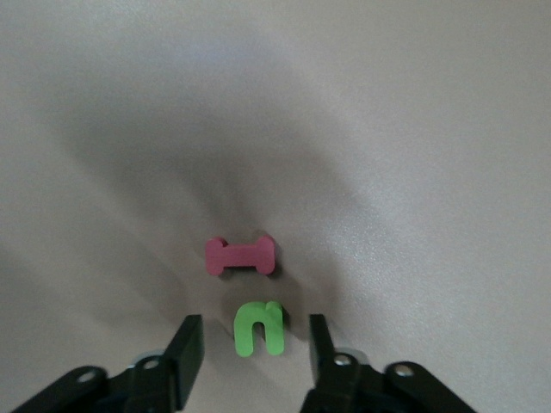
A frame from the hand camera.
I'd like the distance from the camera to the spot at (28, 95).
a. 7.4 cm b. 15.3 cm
b. 15.3 cm
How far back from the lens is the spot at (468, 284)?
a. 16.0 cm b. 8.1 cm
a. 16.0 cm
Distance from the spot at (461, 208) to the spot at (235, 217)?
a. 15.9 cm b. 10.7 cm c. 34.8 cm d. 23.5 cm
b. 10.7 cm
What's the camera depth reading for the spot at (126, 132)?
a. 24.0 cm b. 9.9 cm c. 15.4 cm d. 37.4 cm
c. 15.4 cm
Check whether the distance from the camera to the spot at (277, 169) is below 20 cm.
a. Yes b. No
a. Yes
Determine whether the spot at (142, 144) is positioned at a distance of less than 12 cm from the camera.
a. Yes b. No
b. No
